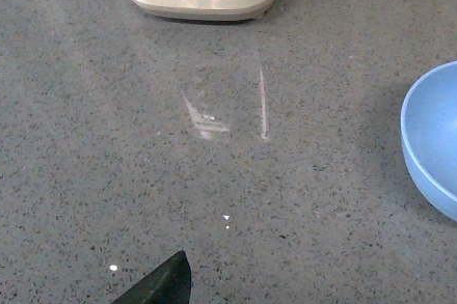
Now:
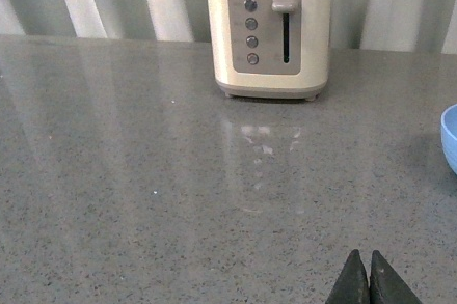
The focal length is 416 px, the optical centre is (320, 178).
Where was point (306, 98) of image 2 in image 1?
[250, 18]
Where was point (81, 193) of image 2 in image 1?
out of view
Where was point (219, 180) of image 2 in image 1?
[111, 175]
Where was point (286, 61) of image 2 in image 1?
out of view
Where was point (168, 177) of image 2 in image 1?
[49, 171]
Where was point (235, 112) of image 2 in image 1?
[153, 44]
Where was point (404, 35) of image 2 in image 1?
out of view
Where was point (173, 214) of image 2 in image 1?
[45, 238]
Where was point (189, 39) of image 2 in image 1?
out of view
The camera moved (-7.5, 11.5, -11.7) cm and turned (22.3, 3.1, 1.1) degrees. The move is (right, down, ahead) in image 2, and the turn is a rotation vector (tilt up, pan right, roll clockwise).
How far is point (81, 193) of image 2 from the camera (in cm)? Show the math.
Match in image 1: out of view, so can't triangulate
Depth ≈ 36.9 cm
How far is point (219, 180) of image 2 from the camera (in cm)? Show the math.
Match in image 1: (111, 175)
Lens distortion: small
Without the rotation = (111, 175) rotated by (-22.3, -3.1, -1.1) degrees = (65, 353)
Disparity in y = 353 - 180 = 173 px
Pixels from centre = 353 - 178 = 175 px
Depth = (focal length · move down - pixels from centre · move ahead) / disparity = (416 · 11.5 - 175 · (-11.7)) / 173 = (4784 - (-2047.5)) / 173 = 6831.5 / 173 = 39.5 cm
